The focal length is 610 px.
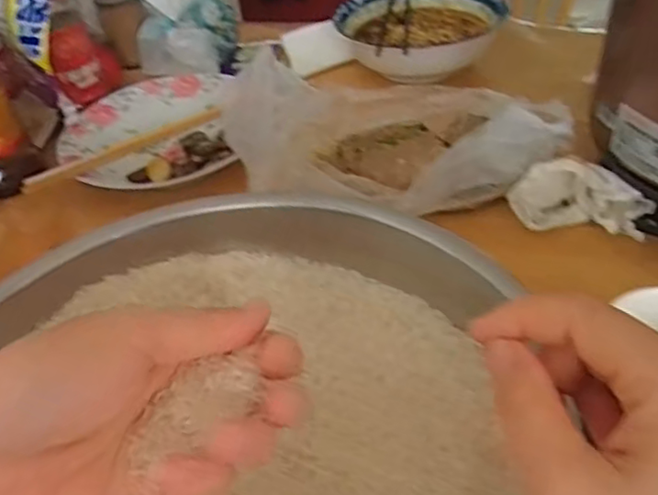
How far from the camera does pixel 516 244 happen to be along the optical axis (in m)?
0.471

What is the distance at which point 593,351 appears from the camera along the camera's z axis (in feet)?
0.606

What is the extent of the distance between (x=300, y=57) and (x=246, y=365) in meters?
0.506

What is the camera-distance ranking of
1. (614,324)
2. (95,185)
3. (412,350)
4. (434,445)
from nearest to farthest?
(614,324) → (434,445) → (412,350) → (95,185)

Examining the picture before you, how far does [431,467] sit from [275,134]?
1.031ft

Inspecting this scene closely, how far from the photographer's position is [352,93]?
53.7 centimetres

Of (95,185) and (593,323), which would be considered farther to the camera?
(95,185)

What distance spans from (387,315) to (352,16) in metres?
0.465

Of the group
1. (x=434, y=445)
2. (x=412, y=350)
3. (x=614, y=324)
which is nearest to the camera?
(x=614, y=324)

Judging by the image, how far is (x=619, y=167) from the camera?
16.77 inches

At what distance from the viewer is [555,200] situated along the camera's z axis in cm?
45.1

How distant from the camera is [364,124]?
0.537m

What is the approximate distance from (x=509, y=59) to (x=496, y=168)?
0.773 feet

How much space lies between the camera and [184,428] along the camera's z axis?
8.67 inches

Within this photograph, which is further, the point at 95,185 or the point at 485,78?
the point at 485,78

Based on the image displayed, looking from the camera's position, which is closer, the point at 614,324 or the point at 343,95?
the point at 614,324

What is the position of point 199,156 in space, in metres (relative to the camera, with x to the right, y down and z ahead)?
(-0.115, -0.081, 0.547)

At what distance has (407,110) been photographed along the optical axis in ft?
1.736

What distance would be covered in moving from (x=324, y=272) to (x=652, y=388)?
0.655ft

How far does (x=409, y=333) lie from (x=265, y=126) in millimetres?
252

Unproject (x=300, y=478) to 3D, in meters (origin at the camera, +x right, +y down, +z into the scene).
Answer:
(-0.013, 0.107, 0.285)

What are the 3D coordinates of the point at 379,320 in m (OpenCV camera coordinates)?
(0.027, 0.039, 0.326)

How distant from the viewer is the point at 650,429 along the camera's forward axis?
0.544ft
